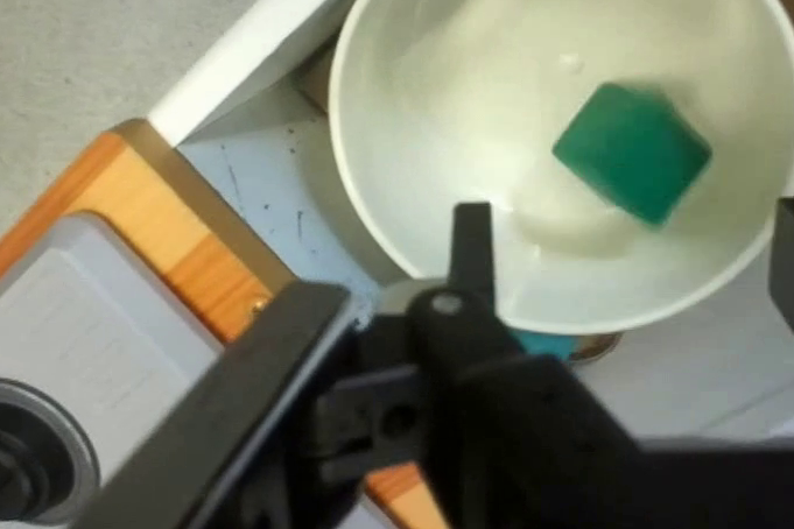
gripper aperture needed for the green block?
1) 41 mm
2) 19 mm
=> 1
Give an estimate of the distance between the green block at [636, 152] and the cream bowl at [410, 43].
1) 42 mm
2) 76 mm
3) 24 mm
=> 2
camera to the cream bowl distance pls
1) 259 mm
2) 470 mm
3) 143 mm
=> 1
